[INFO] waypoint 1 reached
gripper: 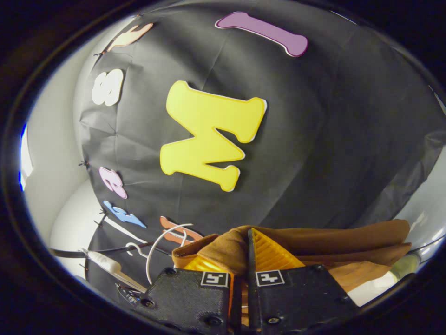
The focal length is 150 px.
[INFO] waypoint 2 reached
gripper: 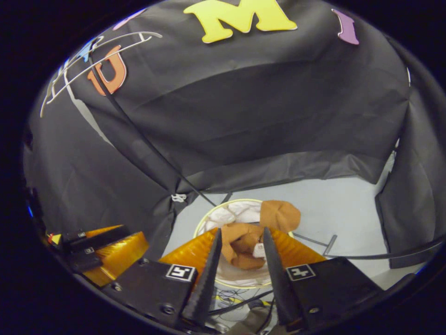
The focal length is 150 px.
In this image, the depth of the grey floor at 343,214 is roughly 64.7 centimeters.
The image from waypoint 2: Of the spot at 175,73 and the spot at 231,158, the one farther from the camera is the spot at 231,158.
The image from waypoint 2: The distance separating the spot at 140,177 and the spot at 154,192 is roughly 19.6 centimeters.
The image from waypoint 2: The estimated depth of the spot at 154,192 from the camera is 96.2 centimeters.
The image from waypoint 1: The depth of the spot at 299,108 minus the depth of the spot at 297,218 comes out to -18.4 centimeters.
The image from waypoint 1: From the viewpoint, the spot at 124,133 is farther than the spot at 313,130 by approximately 13.4 centimeters.
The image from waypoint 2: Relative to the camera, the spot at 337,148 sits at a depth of 74.4 centimeters.
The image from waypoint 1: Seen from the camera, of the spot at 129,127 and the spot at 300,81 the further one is the spot at 129,127.
